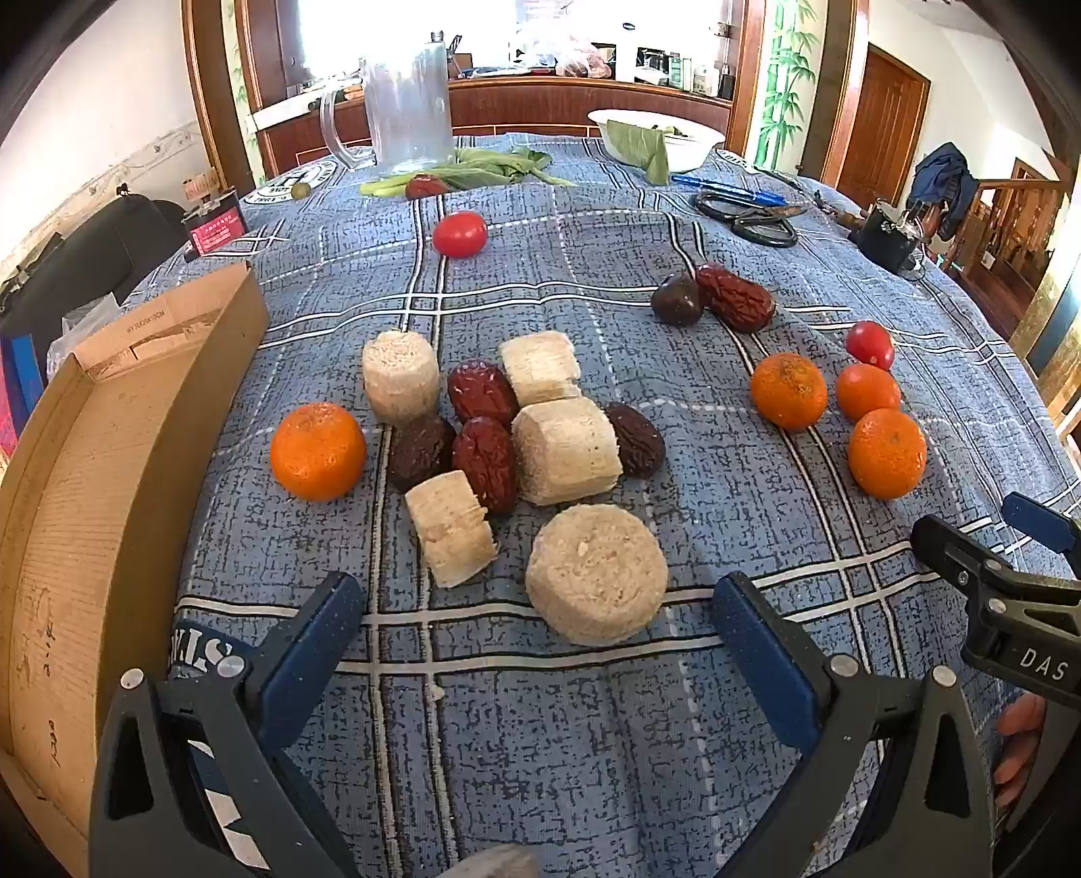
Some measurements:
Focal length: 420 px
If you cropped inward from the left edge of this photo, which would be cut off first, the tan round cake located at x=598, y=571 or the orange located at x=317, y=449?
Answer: The orange
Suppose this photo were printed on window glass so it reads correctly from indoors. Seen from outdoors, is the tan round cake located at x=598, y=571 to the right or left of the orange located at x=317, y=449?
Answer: Left
